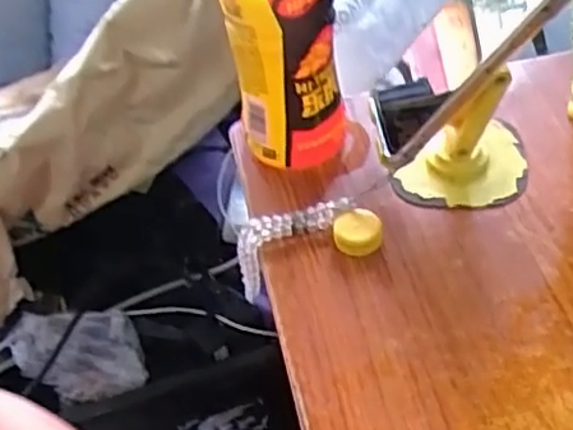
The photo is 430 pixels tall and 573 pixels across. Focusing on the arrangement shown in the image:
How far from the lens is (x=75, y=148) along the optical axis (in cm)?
77.7

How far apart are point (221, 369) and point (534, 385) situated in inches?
17.32

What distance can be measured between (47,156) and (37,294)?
16.0cm

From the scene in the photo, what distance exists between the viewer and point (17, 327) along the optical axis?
0.780 m

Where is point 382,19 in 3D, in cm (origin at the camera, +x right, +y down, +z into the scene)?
(8.9, -18.1, 69.9)

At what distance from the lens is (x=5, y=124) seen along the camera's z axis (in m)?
1.074

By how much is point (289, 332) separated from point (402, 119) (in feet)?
0.585

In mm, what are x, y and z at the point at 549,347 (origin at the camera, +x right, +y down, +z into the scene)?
(143, 72, 398)

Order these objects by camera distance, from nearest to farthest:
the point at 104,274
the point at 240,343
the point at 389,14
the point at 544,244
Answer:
the point at 544,244 < the point at 389,14 < the point at 240,343 < the point at 104,274

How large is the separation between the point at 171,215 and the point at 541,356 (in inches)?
24.76

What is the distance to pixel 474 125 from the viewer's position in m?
0.477

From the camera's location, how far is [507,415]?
1.229ft

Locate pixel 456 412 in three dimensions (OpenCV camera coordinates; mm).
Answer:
(87, 102, 379)

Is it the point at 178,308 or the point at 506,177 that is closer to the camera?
the point at 506,177

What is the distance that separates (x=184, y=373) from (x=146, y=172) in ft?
0.762

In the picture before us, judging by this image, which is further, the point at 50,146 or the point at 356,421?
the point at 50,146

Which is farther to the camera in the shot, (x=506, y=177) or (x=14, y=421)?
(x=506, y=177)

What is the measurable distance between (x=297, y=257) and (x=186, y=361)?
0.347 metres

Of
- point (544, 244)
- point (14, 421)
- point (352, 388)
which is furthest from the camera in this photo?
point (544, 244)

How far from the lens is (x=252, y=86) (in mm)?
483

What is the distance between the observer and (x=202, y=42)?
812 mm

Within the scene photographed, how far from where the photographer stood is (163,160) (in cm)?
87.0

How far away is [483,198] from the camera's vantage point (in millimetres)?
478
